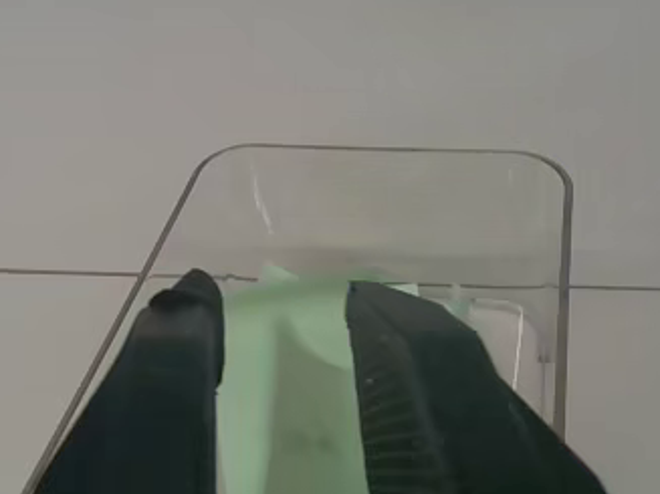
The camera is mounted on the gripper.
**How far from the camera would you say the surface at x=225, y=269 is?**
273 millimeters

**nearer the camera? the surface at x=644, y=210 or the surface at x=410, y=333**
the surface at x=410, y=333

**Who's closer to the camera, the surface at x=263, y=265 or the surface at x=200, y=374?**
the surface at x=200, y=374

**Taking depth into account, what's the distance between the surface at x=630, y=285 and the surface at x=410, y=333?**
188 millimeters

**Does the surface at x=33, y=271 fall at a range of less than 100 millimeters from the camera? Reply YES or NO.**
NO

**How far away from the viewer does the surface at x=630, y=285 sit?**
250 millimeters

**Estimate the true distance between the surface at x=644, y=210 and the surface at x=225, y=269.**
139 millimeters

